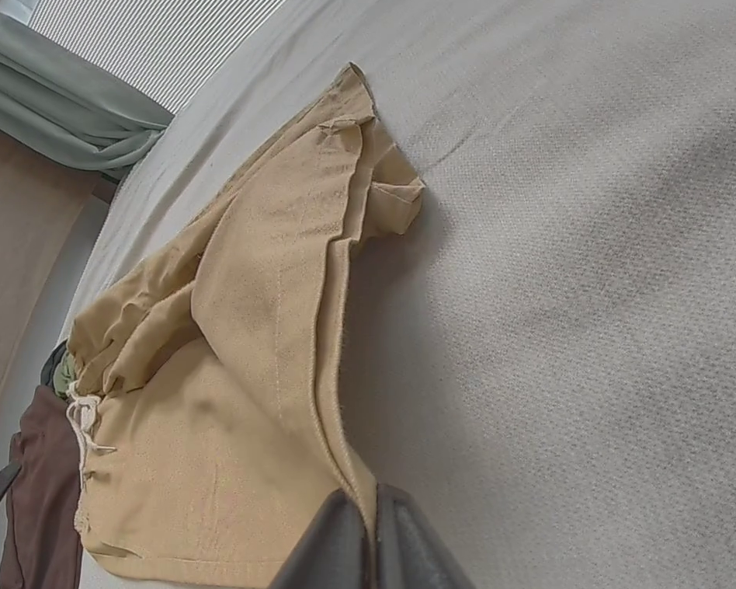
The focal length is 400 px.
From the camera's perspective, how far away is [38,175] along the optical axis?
1017mm

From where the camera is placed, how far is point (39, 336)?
883 millimetres

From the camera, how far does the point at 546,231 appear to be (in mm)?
143

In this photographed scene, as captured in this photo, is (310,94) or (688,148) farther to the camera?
(310,94)

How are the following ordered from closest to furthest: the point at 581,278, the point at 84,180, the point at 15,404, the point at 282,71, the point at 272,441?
1. the point at 581,278
2. the point at 272,441
3. the point at 282,71
4. the point at 15,404
5. the point at 84,180

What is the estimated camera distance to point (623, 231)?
0.12m

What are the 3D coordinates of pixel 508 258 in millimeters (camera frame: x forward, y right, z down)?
(151, 54, -14)

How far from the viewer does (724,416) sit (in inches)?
3.27

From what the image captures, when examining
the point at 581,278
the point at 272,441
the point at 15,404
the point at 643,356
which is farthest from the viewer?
the point at 15,404

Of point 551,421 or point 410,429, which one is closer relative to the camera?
point 551,421

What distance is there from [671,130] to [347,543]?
16.5 cm

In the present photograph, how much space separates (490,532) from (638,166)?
5.33 inches

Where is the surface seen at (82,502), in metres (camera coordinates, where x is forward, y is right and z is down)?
(0.330, -0.290, 0.214)

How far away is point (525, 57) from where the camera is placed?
18.6 cm

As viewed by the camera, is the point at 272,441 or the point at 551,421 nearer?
the point at 551,421

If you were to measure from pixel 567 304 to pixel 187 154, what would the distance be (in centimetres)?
71.5

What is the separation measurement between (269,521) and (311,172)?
16.0 centimetres

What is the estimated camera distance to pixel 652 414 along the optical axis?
0.10m

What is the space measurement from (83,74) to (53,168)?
1.059ft

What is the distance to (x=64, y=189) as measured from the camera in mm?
1082

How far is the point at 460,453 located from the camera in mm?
133

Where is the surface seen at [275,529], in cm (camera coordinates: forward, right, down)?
(15.9, -4.0, 10.3)

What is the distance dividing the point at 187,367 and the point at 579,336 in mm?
243
